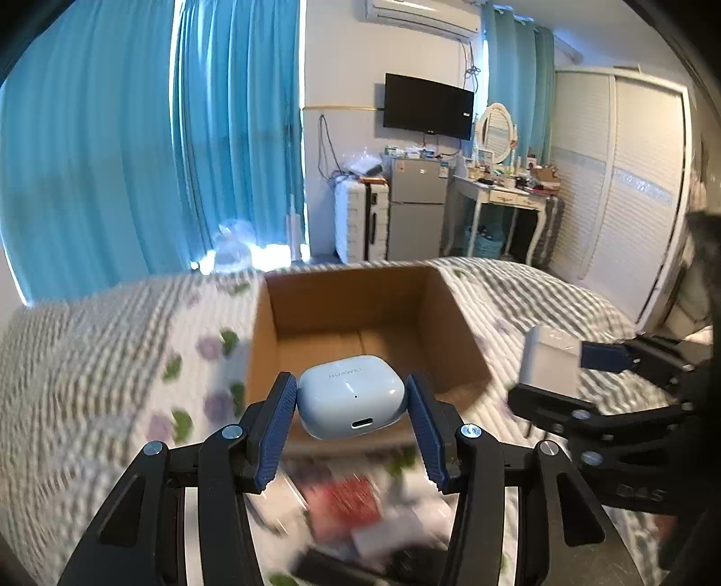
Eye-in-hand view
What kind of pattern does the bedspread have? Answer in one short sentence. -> It has purple flowers and green leaves on white, with checked areas in grey and white.
Find the distance between the open cardboard box at 374,311 and the pale blue earbud case at 350,396. A rough figure will do. -> 11 in
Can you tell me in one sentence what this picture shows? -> A black and blue gripper holds a small pale case in front of an open box on a bed, in a bedroom with a wall-mounted screen, a wardrobe and a dressing table.
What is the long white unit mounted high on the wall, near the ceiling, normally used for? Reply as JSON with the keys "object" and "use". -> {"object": "air conditioner", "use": "cooling the air in a room"}
I need the width of the pale blue earbud case at 350,396. A rough figure will do. -> 2 in
